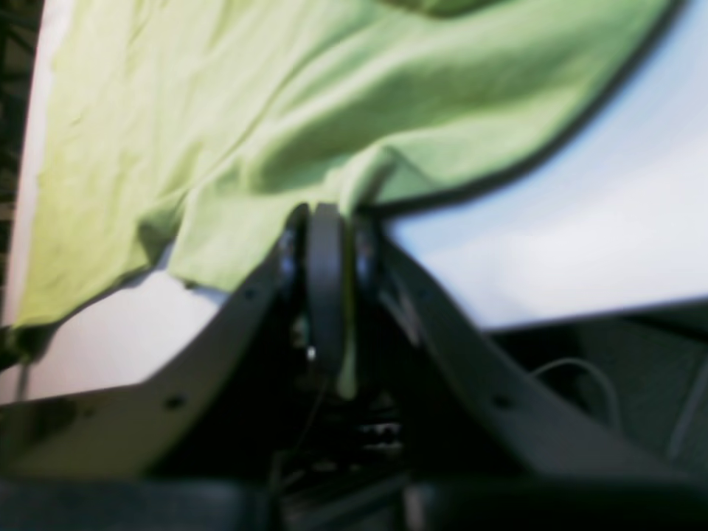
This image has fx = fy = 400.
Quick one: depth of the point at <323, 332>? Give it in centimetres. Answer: 9.3 cm.
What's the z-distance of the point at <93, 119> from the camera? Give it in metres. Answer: 0.352 m.
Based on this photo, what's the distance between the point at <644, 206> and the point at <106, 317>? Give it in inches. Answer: 12.4 in.
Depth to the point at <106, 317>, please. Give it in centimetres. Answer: 28.4 cm.
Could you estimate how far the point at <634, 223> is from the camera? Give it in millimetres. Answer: 90 mm.
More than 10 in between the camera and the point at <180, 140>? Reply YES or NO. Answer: NO.
